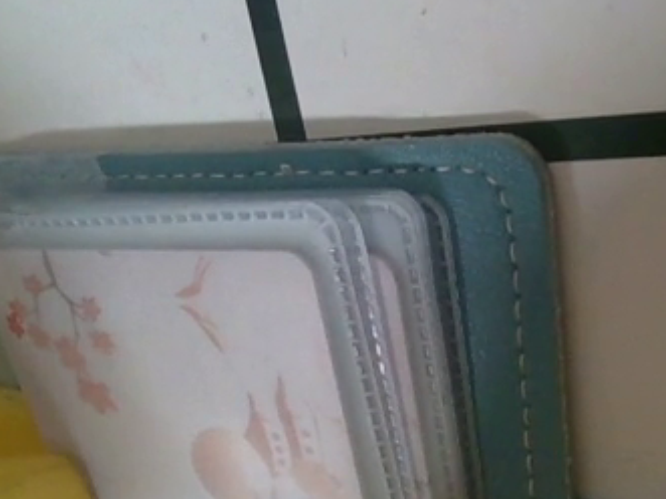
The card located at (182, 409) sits 10 centimeters from the camera.
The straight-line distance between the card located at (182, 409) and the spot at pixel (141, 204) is 3 centimeters.
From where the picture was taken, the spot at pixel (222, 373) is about 10 centimeters away.
